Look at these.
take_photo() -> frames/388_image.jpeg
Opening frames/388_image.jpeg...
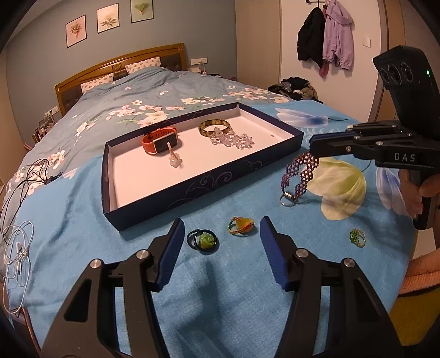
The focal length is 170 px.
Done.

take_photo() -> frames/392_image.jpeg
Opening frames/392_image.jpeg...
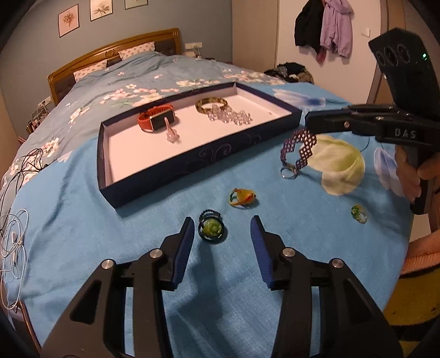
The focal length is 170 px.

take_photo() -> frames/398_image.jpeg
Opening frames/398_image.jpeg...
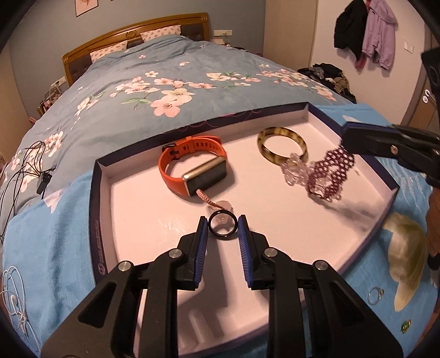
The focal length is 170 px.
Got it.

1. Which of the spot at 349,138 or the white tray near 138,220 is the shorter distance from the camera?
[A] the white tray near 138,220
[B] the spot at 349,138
B
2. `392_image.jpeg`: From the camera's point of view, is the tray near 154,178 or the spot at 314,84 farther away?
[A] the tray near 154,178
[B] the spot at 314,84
B
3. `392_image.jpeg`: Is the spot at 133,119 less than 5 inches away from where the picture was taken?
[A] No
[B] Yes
A
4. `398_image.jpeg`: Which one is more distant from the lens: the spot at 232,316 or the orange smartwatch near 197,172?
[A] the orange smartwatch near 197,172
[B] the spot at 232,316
A
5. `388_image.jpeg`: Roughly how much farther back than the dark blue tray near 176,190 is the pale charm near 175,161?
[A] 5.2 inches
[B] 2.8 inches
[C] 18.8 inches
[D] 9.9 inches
B
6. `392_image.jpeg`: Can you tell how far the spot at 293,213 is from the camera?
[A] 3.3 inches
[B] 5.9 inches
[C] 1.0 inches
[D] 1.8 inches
B
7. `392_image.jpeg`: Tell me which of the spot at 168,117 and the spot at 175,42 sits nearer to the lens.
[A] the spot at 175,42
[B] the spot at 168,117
B
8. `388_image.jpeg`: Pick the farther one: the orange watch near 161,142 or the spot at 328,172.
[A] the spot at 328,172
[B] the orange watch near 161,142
B
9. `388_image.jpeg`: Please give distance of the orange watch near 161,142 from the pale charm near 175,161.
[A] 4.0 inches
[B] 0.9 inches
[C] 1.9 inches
C
